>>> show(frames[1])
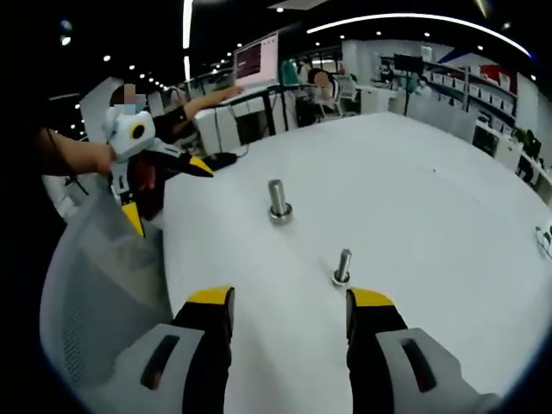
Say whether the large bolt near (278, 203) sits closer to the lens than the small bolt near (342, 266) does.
no

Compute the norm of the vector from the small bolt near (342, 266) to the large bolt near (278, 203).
Roughly 13.1 cm in a straight line.

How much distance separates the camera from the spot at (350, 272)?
Looks like 20.0 cm.

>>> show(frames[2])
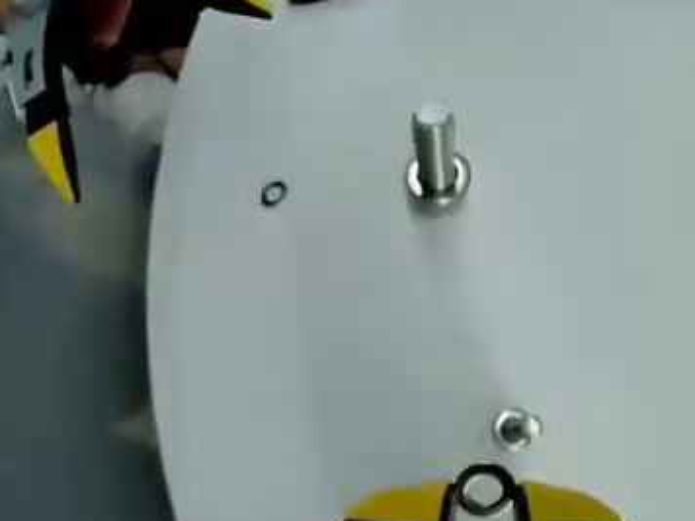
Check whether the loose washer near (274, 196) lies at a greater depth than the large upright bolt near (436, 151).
yes

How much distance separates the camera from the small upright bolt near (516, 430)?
It's 17.3 cm away.

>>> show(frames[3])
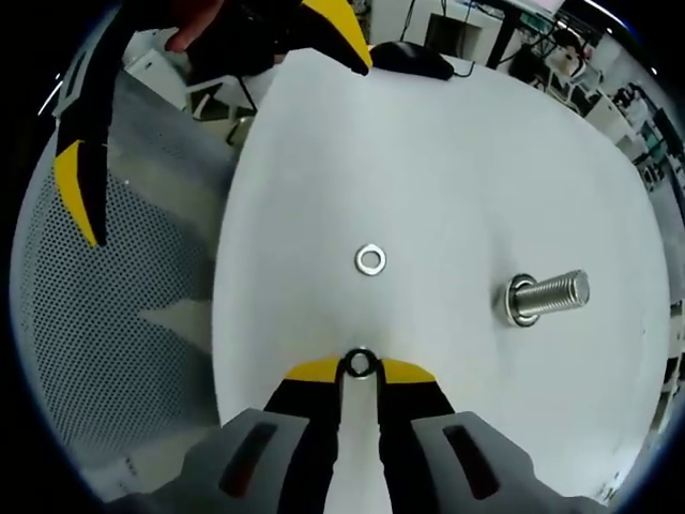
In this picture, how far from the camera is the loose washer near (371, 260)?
Its depth is about 14.0 cm.

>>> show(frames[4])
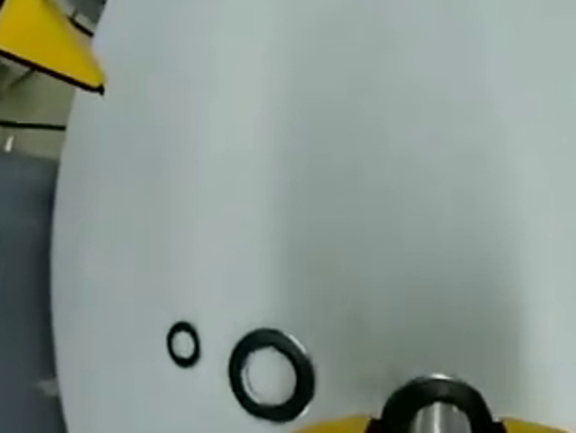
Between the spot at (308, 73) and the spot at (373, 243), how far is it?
About 8.1 cm.

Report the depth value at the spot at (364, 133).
Close to 14.9 cm.

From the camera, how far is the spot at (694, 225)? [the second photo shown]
I'd estimate 18.6 cm.

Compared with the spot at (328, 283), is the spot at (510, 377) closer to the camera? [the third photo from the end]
yes

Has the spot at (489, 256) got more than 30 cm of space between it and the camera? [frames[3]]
no

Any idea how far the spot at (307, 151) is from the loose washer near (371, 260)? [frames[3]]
My estimate is 10.3 cm.

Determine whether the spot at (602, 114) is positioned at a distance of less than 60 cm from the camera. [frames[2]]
yes

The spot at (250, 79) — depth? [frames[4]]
That's 17.7 cm.

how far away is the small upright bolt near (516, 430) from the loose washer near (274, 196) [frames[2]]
I'd say 20.1 cm.

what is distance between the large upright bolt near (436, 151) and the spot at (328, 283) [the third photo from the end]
roughly 9.2 cm

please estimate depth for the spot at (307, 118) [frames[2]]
The spot at (307, 118) sits about 29.2 cm away.

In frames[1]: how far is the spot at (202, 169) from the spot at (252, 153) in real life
roughly 25.6 cm

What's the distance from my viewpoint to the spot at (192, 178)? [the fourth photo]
The camera is 17.6 cm from the spot at (192, 178).

